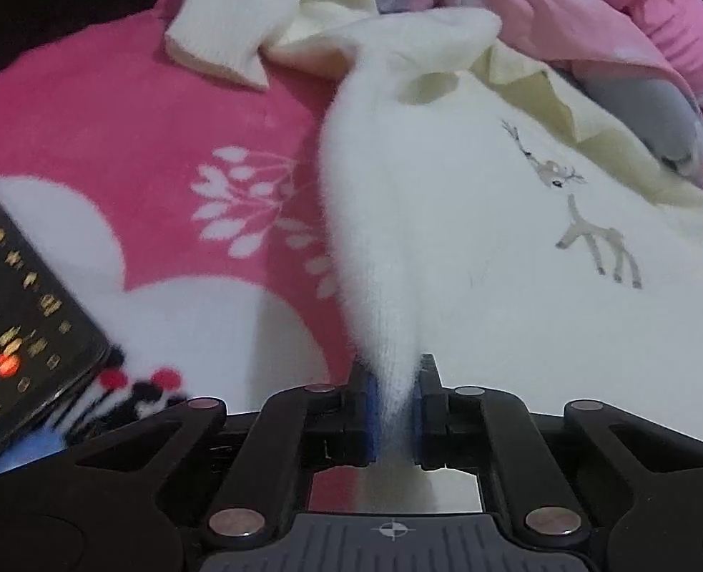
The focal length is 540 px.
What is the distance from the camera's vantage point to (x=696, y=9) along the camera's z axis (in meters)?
0.57

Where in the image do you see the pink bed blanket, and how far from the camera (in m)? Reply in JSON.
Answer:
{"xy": [122, 129], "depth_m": 0.251}

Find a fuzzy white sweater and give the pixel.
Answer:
(508, 228)

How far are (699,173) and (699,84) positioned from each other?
18.3cm

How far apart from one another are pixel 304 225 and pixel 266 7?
0.587ft

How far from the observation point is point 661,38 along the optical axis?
55.4 centimetres

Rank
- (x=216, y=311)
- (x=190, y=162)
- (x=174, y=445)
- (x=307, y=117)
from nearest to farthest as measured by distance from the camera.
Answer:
(x=174, y=445) < (x=216, y=311) < (x=190, y=162) < (x=307, y=117)

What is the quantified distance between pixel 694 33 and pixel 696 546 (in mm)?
763

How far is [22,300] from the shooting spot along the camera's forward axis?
0.17 meters

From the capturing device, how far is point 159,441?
0.09 metres

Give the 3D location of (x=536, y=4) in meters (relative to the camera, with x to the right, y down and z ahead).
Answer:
(0.187, -0.287, 0.471)

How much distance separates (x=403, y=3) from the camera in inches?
19.25

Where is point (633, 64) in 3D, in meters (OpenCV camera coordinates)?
(0.295, -0.230, 0.472)

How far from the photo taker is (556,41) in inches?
19.00

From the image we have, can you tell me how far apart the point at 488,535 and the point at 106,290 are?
0.18m

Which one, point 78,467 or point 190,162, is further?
point 190,162

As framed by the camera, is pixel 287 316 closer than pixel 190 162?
Yes

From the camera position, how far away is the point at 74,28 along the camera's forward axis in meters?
0.28

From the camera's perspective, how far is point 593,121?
473mm
